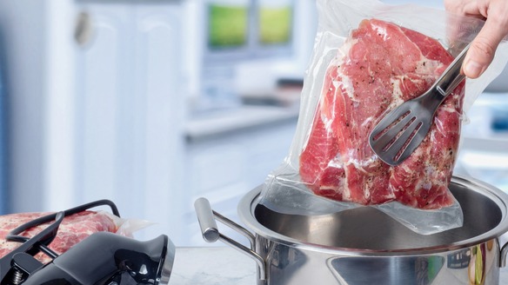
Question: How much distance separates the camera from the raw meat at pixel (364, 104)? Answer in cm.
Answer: 110.4 cm

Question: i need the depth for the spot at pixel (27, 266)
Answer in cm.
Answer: 107.8 cm

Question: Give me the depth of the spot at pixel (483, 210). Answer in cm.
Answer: 118.0 cm

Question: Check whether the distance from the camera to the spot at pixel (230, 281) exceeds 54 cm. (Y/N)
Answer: Y

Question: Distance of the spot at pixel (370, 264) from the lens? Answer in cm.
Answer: 99.1 cm

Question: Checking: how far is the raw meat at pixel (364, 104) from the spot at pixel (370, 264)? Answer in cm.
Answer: 18.5 cm

